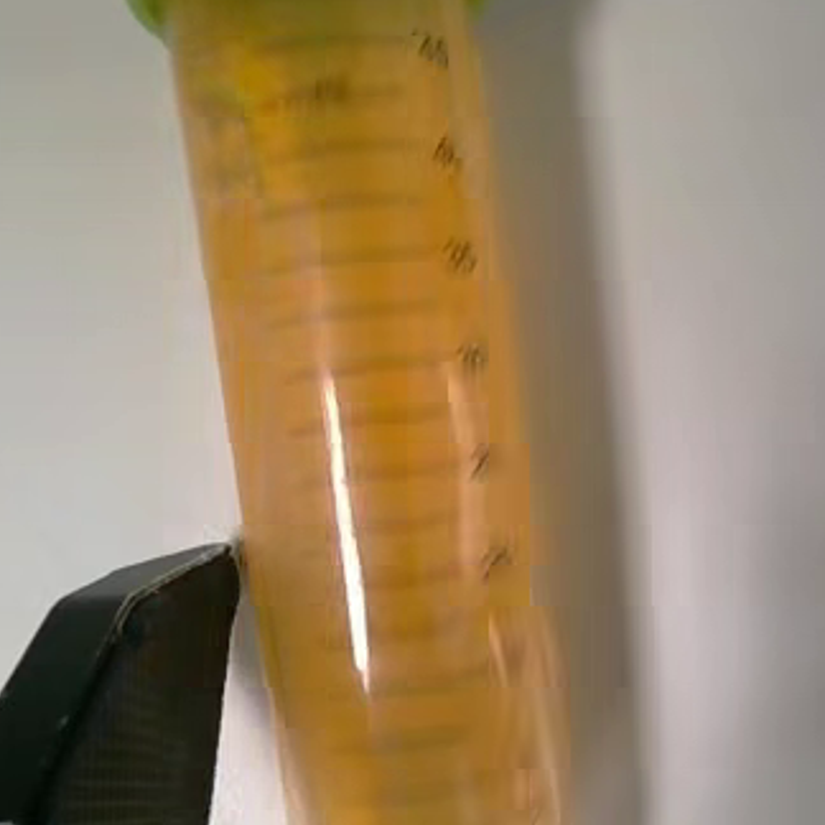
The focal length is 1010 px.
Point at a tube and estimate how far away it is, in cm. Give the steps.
Location: (385, 492)
Opposite edges: (232, 452), (523, 420)
Apparent size = sqrt((523 - 232)**2 + (452 - 420)**2) = 293 px
Real size ~ 2.9 cm
Distance from the camera = focal length * real size / apparent size = 1010 * 2.9 / 293 = 10.0 cm
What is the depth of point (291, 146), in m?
0.092
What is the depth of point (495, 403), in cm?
9.9
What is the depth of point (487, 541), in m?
0.097
